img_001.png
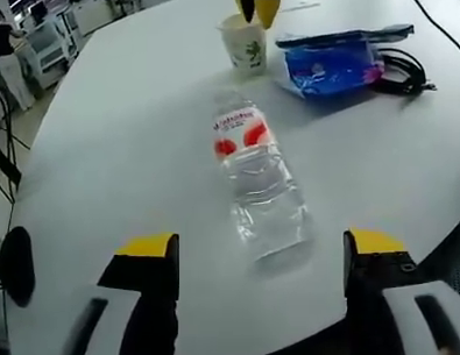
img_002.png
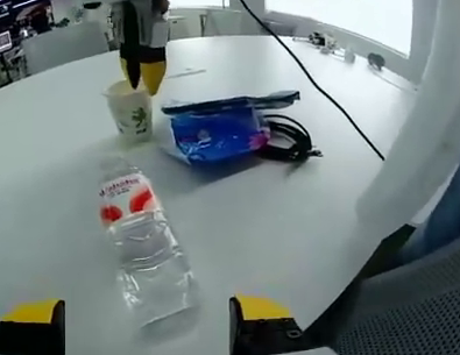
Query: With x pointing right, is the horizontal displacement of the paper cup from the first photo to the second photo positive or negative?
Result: negative
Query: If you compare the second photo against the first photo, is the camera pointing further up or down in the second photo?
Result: up
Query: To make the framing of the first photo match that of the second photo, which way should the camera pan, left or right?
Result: right
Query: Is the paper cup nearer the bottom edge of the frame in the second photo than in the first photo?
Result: yes
